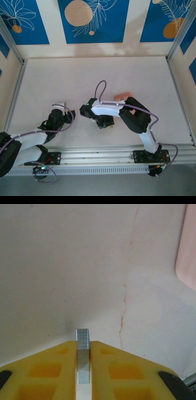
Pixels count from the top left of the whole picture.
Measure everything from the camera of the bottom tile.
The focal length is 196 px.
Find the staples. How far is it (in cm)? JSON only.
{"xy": [82, 355], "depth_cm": 9.0}
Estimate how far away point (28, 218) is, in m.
0.067
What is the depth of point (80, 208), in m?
0.075
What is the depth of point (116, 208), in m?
0.083
